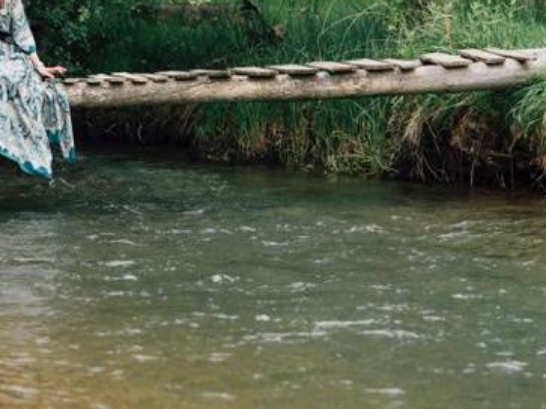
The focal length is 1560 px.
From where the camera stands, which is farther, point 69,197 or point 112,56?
point 112,56

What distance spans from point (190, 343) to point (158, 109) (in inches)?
301

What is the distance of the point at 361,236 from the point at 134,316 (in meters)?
2.74

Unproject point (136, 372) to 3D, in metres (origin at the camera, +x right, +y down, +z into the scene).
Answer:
(-0.60, 0.74, 6.86)

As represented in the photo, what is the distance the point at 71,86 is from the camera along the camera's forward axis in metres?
11.3

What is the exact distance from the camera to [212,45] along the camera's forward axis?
15477 mm

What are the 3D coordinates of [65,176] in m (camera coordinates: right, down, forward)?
(-1.73, -0.23, 12.96)

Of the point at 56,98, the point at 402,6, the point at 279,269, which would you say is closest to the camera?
the point at 279,269

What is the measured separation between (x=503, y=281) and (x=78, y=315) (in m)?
2.54

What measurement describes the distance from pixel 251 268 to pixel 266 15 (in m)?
7.03

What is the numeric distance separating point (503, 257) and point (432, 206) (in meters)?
1.89

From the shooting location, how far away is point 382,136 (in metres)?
13.0

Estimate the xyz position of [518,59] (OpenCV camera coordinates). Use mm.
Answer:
(1779, -1053, 11513)

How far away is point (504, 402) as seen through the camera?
6540 mm

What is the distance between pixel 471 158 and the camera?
12.6m

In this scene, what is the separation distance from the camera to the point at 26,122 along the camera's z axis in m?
10.9

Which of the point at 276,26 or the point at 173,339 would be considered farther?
the point at 276,26

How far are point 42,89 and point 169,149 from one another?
367 cm

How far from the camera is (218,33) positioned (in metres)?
15.6

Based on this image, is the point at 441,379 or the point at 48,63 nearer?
the point at 441,379

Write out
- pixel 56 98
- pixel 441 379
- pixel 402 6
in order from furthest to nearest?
pixel 402 6
pixel 56 98
pixel 441 379

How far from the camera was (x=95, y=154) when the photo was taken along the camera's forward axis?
14336mm

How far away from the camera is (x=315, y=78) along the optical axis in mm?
11460
